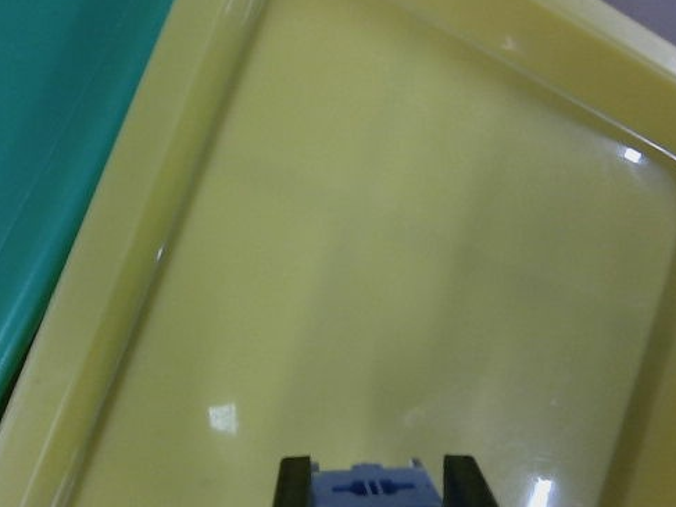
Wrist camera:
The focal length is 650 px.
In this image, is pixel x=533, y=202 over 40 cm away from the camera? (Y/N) N.
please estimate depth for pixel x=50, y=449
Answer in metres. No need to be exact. 0.18 m, roughly.
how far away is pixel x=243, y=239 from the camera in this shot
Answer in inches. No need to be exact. It's roughly 9 in from the lens.
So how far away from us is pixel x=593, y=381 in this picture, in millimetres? The camera is 269 mm from pixel x=593, y=381.
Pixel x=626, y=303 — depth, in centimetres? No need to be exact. It's roughly 28 cm from the lens.
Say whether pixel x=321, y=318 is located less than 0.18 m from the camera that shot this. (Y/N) N.
